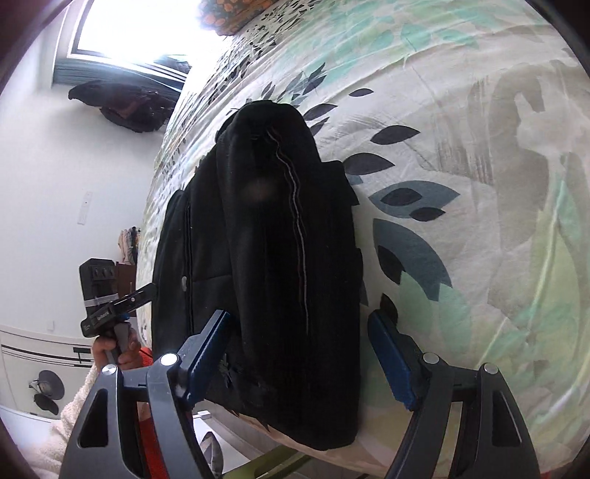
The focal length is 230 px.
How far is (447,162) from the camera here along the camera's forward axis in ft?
0.303

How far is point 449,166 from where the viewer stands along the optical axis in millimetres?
91

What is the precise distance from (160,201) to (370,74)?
66.4cm

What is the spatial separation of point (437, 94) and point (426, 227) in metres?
0.088

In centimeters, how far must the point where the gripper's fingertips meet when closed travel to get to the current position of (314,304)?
3.0

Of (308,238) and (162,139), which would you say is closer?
(308,238)

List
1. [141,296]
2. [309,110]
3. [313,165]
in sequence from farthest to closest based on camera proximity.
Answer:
[141,296]
[309,110]
[313,165]

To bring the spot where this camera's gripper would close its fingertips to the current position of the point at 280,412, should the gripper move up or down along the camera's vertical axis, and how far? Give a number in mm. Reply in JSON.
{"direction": "down", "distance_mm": 43}

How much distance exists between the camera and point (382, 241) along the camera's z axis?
11.5 cm

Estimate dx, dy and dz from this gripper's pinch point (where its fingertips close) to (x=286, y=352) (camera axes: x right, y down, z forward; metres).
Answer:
(-0.006, 0.009, -0.033)

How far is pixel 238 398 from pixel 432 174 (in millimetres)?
168

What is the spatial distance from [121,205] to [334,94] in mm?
2392

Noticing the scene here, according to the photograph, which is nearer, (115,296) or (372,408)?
(372,408)

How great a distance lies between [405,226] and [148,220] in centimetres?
90.6

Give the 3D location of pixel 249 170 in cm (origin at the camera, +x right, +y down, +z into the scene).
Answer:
(-2.2, -3.8, 9.7)

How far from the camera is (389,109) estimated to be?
0.395ft

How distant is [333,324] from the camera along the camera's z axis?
10.1 cm

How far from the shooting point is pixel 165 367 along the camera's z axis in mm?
65

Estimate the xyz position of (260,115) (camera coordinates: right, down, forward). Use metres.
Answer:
(-0.019, -0.068, 0.096)

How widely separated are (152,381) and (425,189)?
145mm

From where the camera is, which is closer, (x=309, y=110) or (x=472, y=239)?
(x=472, y=239)

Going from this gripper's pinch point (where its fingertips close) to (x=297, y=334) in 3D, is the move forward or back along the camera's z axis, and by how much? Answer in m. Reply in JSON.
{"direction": "back", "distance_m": 0.029}

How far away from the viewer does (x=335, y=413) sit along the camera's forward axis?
0.095 meters

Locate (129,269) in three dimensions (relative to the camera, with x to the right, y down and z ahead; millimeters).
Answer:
(-1302, 130, 1398)

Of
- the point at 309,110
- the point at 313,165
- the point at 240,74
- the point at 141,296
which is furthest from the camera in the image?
the point at 240,74

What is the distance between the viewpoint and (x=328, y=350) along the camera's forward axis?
0.098 metres

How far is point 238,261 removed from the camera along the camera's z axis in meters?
0.098
